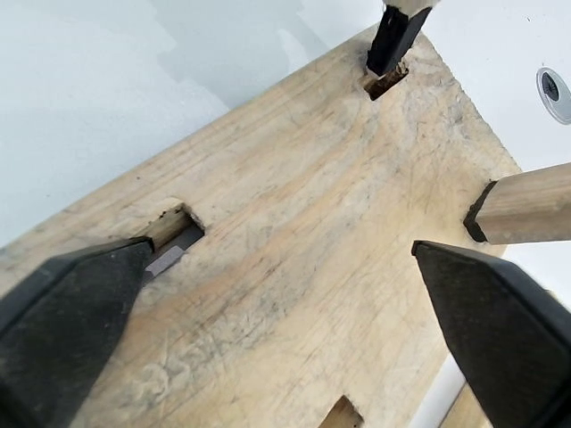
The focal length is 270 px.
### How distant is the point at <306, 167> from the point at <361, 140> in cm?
3

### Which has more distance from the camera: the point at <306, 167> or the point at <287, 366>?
point at <306, 167>

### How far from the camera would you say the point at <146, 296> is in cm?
8

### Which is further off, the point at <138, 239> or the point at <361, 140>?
point at <361, 140>

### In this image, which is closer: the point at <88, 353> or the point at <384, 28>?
point at <88, 353>

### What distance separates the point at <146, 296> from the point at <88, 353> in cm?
2

